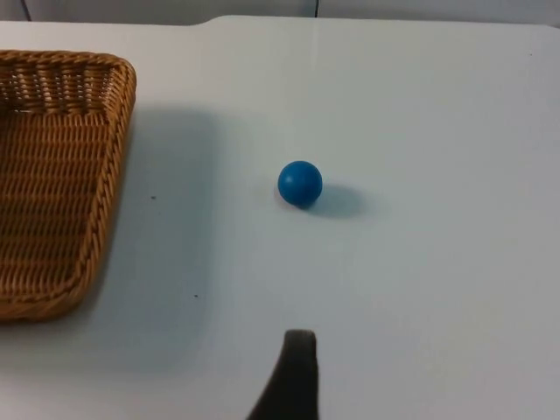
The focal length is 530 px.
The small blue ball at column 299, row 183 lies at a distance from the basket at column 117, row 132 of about 6.8in.
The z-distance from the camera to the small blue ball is 19.6in.
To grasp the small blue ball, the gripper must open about 1.7in.
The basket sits 19.1in from the camera.
